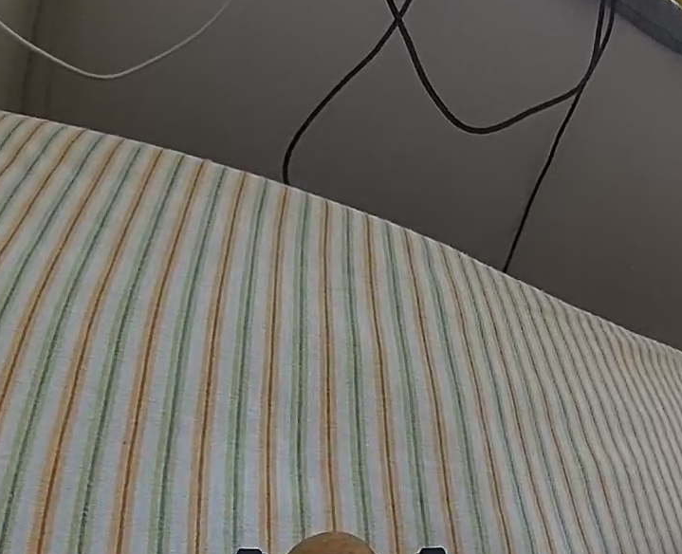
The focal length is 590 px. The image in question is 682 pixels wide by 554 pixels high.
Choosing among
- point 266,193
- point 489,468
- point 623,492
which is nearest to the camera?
point 489,468

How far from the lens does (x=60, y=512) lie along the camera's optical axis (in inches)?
4.32

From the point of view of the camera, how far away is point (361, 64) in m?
0.39

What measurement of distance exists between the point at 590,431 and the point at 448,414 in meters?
0.08

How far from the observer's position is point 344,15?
1.223 ft

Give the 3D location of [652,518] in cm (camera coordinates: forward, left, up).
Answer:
(19.3, -12.5, -8.9)

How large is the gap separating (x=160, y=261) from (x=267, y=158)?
262 millimetres

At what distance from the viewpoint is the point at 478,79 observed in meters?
0.40

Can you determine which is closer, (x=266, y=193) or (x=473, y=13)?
(x=266, y=193)

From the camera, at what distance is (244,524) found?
12.7 centimetres

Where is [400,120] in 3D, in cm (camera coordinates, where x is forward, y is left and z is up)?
(42.3, -4.3, 11.7)

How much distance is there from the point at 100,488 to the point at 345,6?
34.6 centimetres

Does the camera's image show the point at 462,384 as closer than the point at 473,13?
Yes

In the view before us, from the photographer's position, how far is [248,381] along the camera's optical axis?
16.1 cm

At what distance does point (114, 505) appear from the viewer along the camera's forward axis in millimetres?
117

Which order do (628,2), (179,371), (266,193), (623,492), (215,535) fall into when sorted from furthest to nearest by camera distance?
(628,2) → (266,193) → (623,492) → (179,371) → (215,535)

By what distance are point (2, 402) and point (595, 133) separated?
44.5 cm

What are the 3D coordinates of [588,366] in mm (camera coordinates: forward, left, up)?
(252, -115, -37)

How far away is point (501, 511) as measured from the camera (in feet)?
0.53

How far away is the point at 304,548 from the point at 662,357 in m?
0.28

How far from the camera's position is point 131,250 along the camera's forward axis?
7.27 inches

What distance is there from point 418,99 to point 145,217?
270 mm

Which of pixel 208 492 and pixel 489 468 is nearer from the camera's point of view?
pixel 208 492
